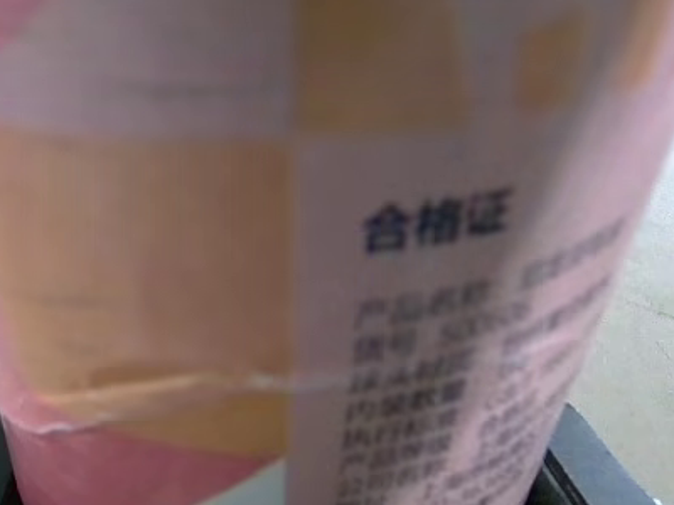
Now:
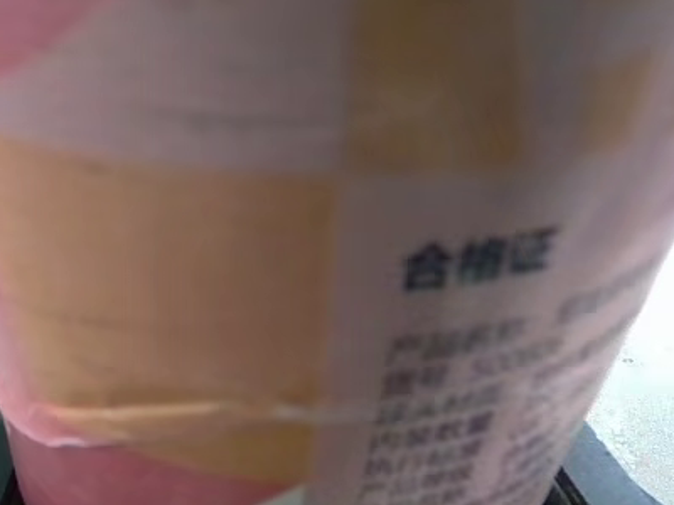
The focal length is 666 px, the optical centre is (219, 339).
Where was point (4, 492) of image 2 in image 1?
on the gripper
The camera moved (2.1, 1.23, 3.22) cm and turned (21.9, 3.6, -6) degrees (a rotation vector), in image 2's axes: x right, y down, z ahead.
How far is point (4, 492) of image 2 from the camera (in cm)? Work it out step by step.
Match in image 1: it moves with the camera, so can't triangulate
Depth by eye ≈ 6.4 cm
